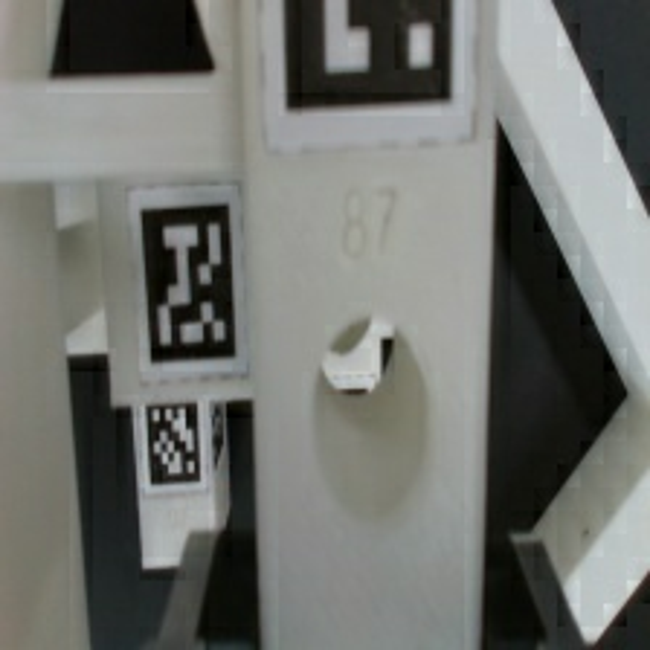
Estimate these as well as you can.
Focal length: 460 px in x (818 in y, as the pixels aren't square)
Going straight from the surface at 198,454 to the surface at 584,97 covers 17.4 centimetres.
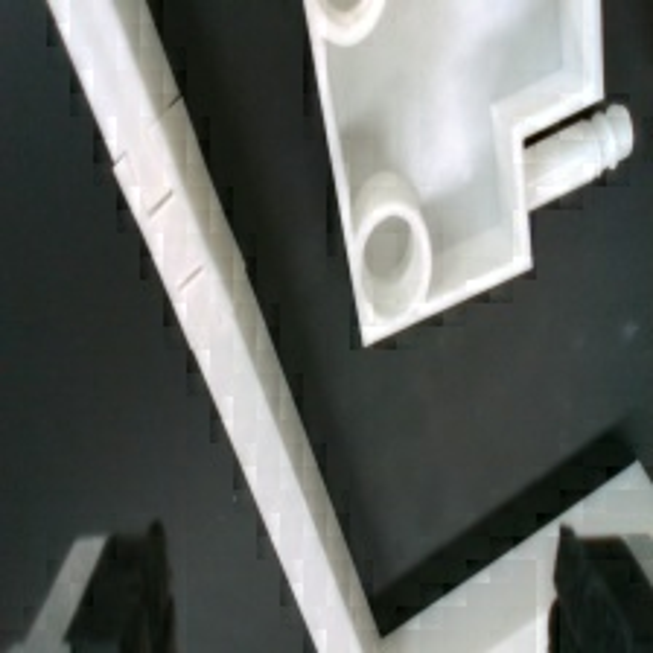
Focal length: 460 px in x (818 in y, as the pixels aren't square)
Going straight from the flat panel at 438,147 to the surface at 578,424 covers 11.5 centimetres.
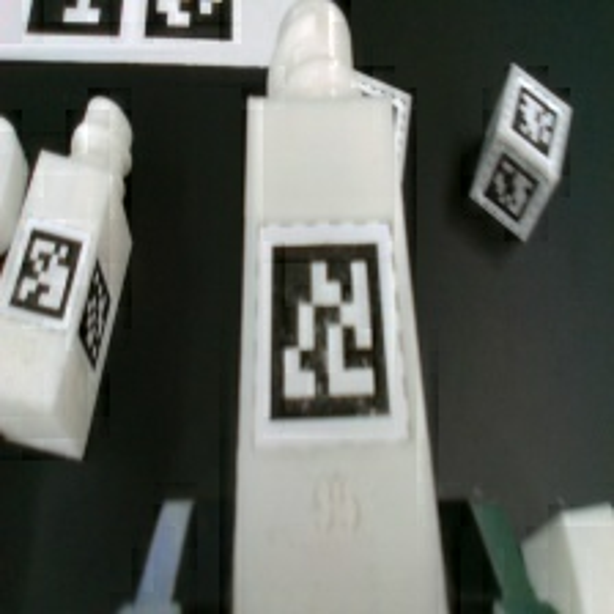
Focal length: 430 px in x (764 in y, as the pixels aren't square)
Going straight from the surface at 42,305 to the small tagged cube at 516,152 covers 20.0 centimetres.
